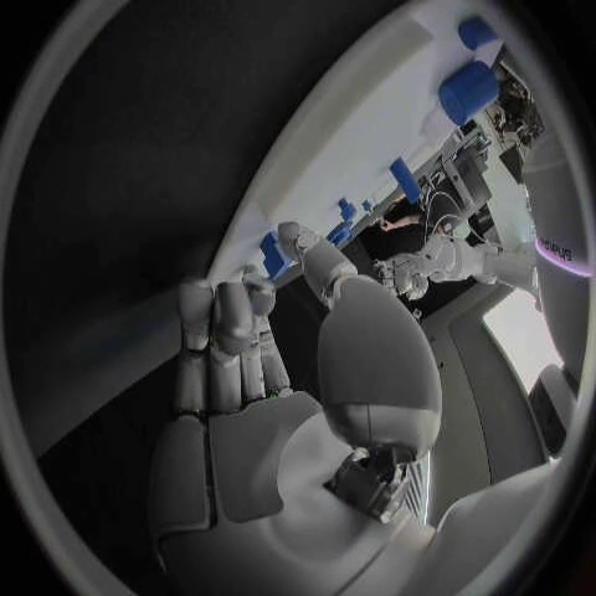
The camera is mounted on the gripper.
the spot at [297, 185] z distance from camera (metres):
0.07
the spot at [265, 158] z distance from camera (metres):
0.07
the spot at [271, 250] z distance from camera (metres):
0.12
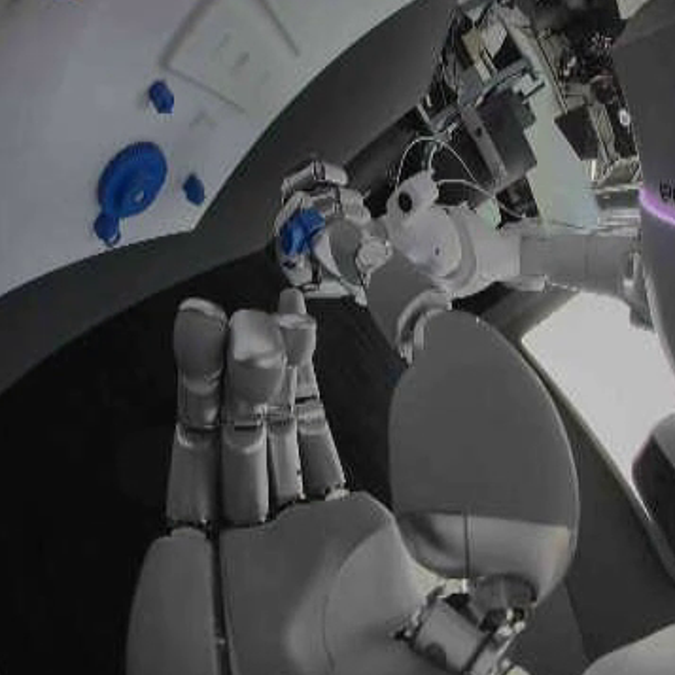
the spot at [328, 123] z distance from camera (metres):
0.38
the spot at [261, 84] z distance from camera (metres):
0.19
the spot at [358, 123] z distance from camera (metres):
0.47
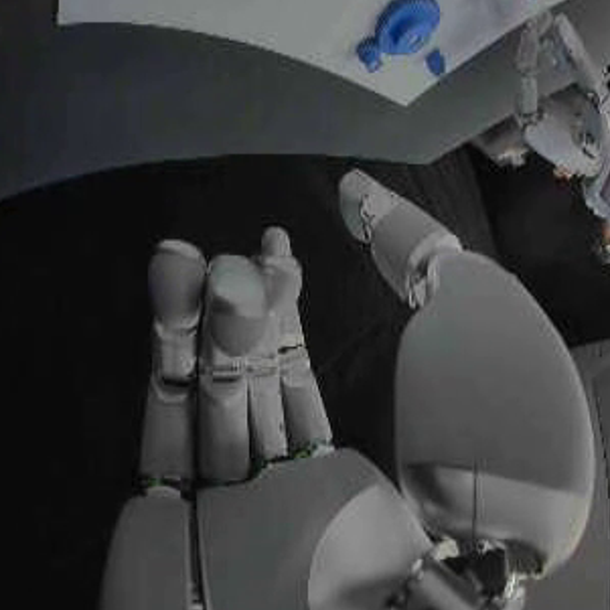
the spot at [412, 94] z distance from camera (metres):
0.31
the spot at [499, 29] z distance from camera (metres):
0.20
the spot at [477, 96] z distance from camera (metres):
0.38
